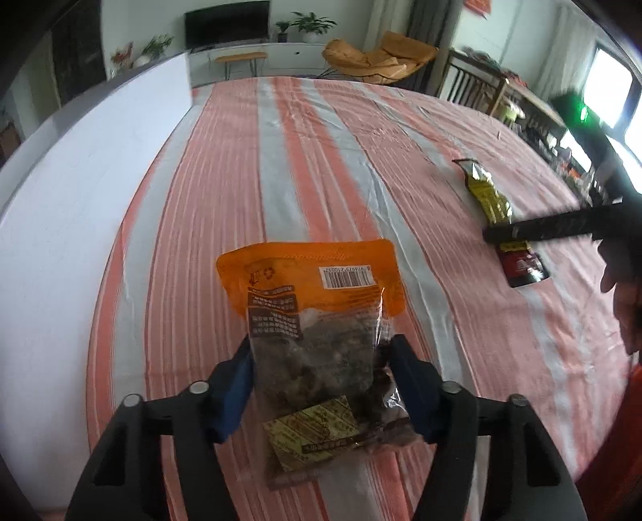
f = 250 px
Operator: what depth is the small yellow-brown packet at
Use inches.
Robot: 3.3
